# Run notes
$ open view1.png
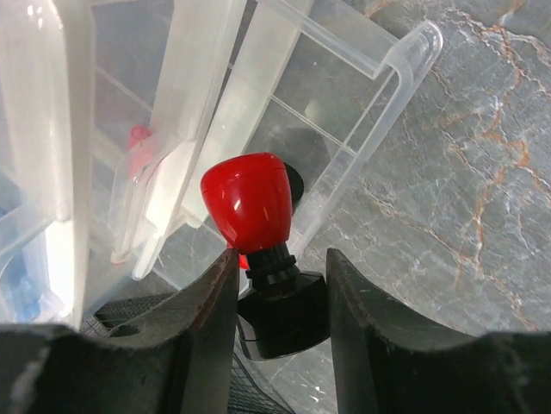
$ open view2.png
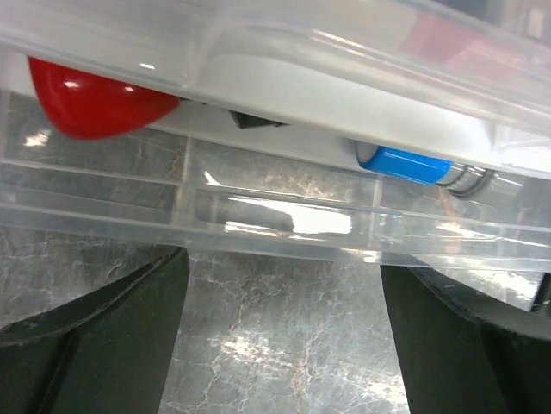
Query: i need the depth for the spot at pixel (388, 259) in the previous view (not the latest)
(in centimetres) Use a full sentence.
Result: Measured from the camera, the spot at pixel (388, 259) in the previous view (not the latest) is 25 centimetres away.
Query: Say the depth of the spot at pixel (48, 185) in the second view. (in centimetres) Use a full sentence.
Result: Judging by eye, the spot at pixel (48, 185) in the second view is 14 centimetres from the camera.
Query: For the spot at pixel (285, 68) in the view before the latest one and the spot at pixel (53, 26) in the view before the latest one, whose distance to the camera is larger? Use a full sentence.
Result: Of the two, the spot at pixel (285, 68) in the view before the latest one and the spot at pixel (53, 26) in the view before the latest one, the farther is the spot at pixel (285, 68) in the view before the latest one.
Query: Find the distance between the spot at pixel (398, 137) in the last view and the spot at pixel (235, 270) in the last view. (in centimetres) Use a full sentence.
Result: A string stretched from the spot at pixel (398, 137) in the last view to the spot at pixel (235, 270) in the last view would measure 9 centimetres.
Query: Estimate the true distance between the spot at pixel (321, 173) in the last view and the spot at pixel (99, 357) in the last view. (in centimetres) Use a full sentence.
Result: distance from the spot at pixel (321, 173) in the last view to the spot at pixel (99, 357) in the last view is roughly 11 centimetres
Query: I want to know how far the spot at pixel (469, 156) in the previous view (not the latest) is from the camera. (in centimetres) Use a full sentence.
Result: The distance from the camera to the spot at pixel (469, 156) in the previous view (not the latest) comes out to 19 centimetres.
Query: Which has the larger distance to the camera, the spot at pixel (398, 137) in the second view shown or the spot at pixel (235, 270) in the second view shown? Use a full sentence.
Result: Of the spot at pixel (398, 137) in the second view shown and the spot at pixel (235, 270) in the second view shown, the more remote from the camera is the spot at pixel (235, 270) in the second view shown.
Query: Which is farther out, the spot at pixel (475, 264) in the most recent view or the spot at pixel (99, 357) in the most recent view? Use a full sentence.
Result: Between the spot at pixel (475, 264) in the most recent view and the spot at pixel (99, 357) in the most recent view, the one lying at greater depth is the spot at pixel (475, 264) in the most recent view.
